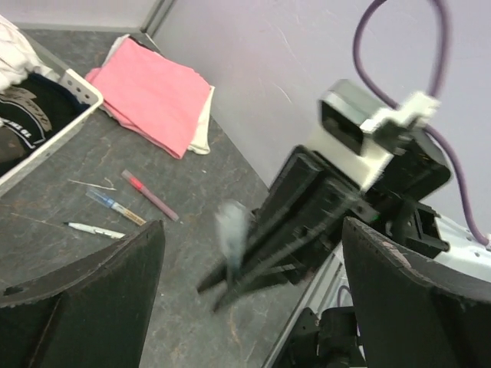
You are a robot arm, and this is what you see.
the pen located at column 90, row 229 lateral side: Left
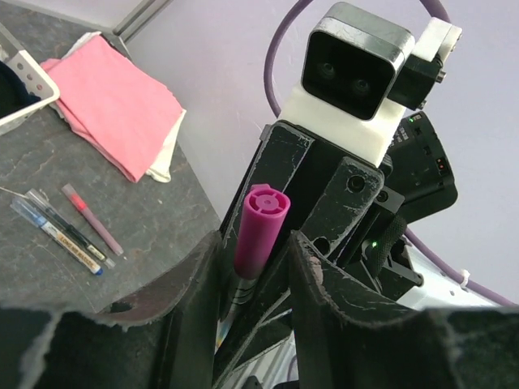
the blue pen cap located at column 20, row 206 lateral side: Left
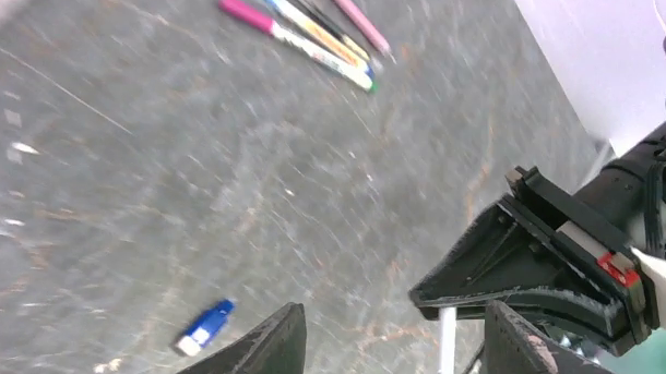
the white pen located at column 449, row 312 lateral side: Right
